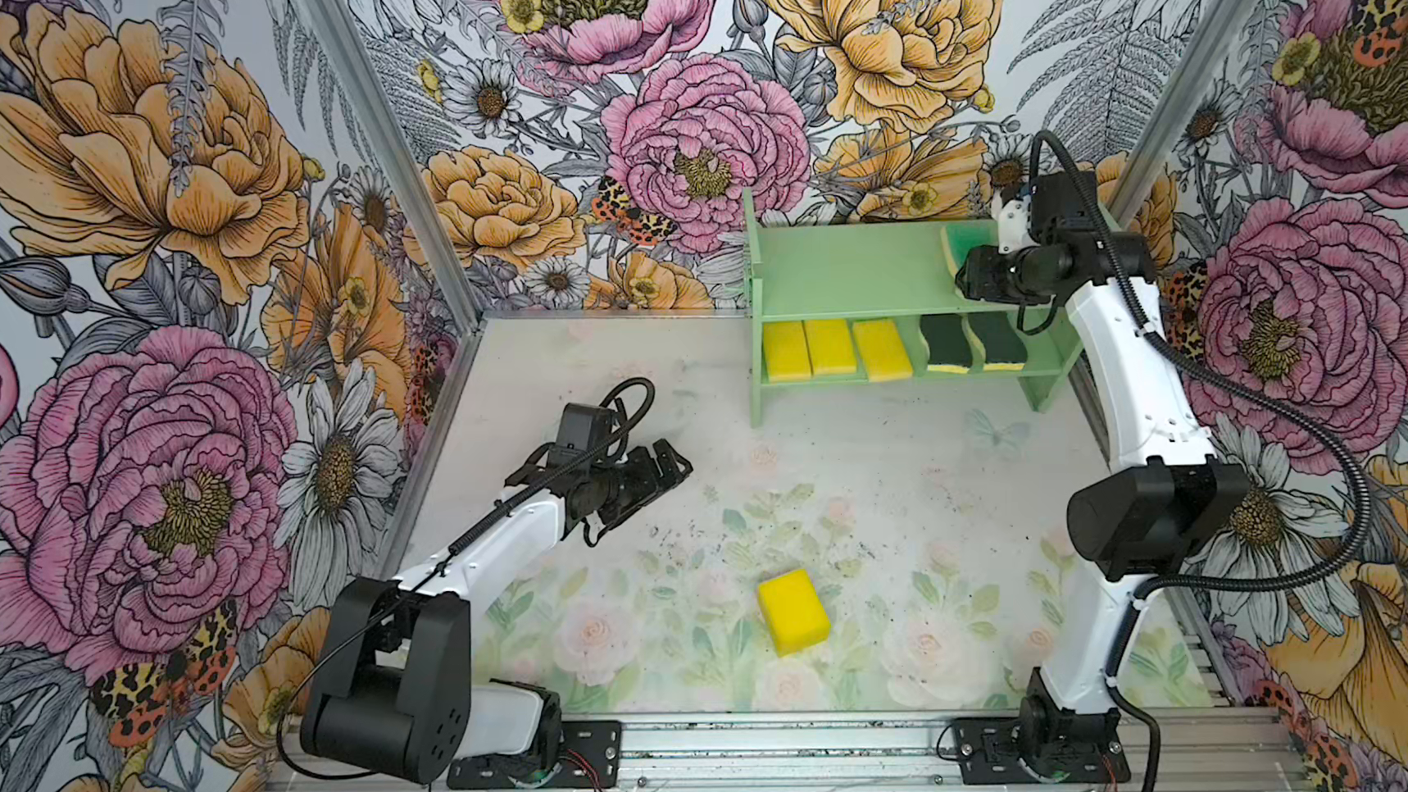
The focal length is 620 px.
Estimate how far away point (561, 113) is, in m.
0.976
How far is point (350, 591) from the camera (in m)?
0.446
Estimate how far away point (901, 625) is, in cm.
86.1
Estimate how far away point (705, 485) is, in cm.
99.9
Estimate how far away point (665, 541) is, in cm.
93.4
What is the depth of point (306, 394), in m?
0.811
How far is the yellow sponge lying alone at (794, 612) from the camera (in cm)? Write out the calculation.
Actual size ≈ 7.9 cm
Edges: (766, 622), (822, 601)
Size in the image = √((822 - 766)² + (622 - 601)²) = 60 px
Distance = focal length · actual size / size in the image = 620 · 7.9 / 60 = 81.6 cm
